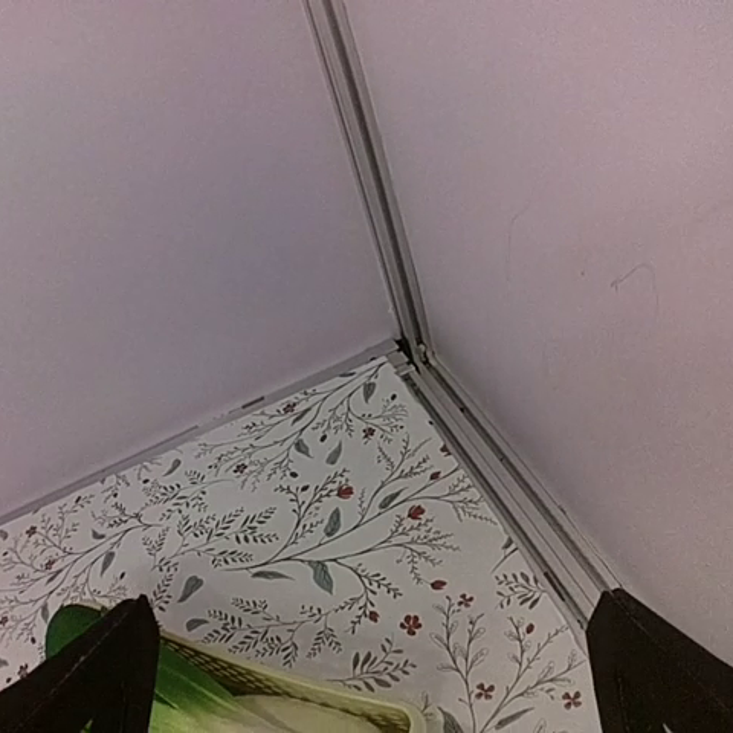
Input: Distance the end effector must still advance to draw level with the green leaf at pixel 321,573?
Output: 0.242 m.
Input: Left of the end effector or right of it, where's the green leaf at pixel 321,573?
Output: Left.
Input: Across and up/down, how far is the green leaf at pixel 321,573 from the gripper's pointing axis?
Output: Left: 0.038 m, down: 0.252 m.
